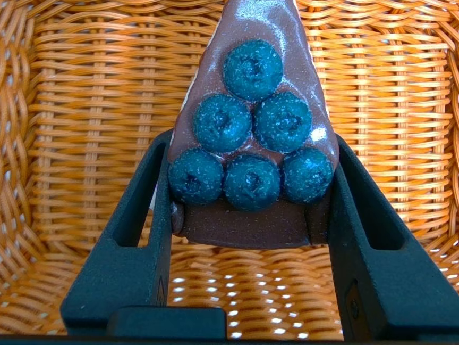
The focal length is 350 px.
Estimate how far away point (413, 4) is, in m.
0.18
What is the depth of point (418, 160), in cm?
18.9
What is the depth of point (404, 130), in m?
0.19
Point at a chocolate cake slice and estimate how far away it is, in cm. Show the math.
Position in the image: (252, 157)
Opposite edges: (183, 104), (325, 104)
Size in pixels = 325 − 183 = 142 px
True size ≈ 3.7 cm
Distance from the camera = focal length × true size / size in pixels = 350 × 3.7 / 142 = 9.1 cm
